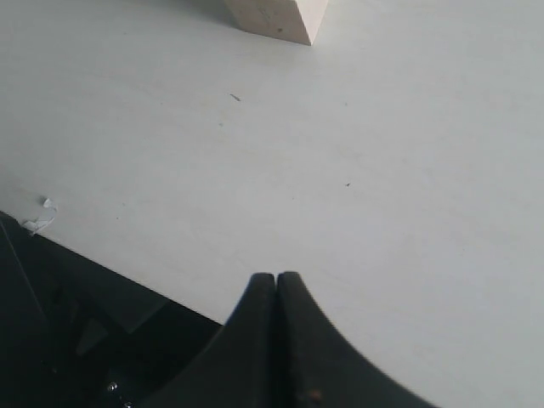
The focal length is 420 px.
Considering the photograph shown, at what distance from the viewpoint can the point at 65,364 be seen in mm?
437

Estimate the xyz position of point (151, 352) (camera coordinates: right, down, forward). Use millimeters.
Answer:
(-121, 166, 429)

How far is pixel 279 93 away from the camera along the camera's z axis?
0.43 metres

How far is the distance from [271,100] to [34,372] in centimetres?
37.0

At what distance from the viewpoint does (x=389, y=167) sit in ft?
1.25

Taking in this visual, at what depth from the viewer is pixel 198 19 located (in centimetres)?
46.8

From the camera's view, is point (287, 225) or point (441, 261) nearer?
point (441, 261)

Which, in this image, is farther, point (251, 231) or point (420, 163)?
point (251, 231)

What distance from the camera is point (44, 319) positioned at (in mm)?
450

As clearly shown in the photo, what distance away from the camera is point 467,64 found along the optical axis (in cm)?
37.8

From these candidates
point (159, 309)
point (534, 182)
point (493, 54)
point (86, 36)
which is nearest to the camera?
point (534, 182)

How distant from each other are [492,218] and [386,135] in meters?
0.11

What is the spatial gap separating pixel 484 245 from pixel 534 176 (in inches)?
2.74

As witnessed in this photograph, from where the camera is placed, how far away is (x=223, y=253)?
1.361ft

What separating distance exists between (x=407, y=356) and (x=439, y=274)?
0.243 ft

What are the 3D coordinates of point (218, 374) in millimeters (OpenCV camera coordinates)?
(-9, 31, 70)

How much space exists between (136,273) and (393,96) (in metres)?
0.31

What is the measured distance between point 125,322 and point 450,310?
1.049ft

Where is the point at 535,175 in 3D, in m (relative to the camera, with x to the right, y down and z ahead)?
(0.218, -0.011, 0.348)

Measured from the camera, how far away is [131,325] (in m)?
0.44

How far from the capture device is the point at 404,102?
0.39 metres

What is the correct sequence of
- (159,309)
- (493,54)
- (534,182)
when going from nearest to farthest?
(534,182)
(493,54)
(159,309)
